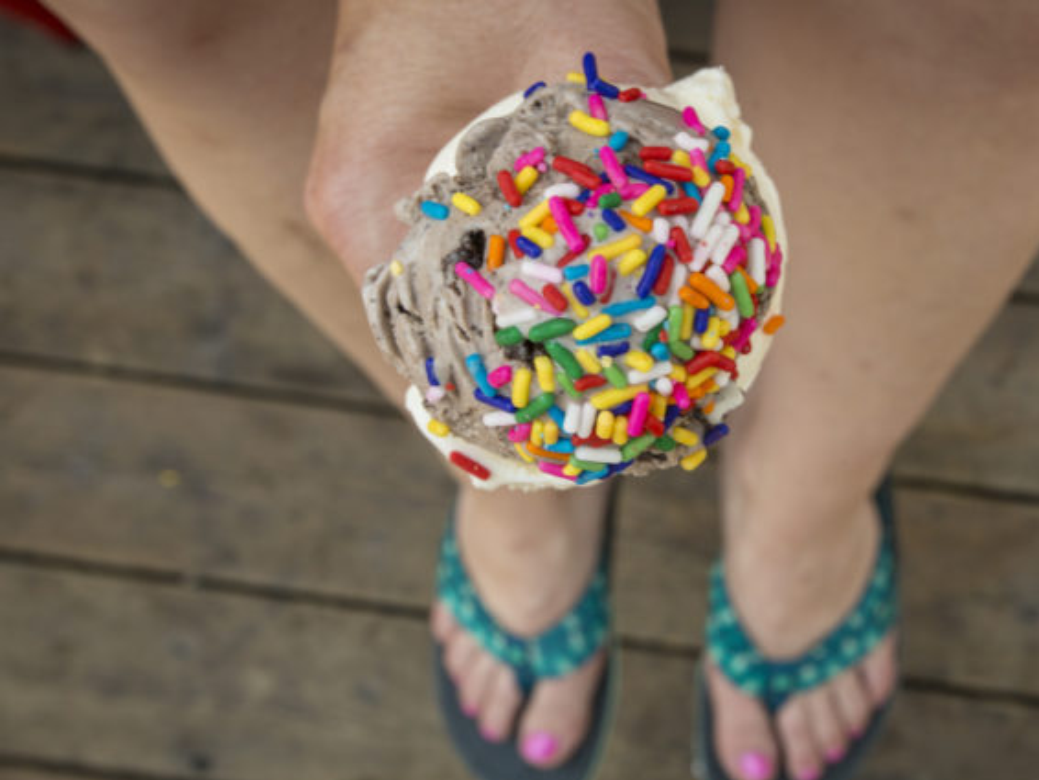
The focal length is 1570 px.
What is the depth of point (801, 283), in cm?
61.5
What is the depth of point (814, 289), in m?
0.610
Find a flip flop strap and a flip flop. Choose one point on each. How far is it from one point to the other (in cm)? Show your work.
Flip flop strap: at (812, 659), depth ~ 76.2 cm
Flip flop: at (792, 681), depth ~ 76.3 cm
Offset across the image ~ 1.5 cm
Depth offset = 76.3 - 76.2 = 0.1 cm
Straight-line distance = sqrt(offset across the image**2 + depth offset**2) = sqrt(1.5**2 + 0.1**2) = 1.5 cm
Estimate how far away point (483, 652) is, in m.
0.768
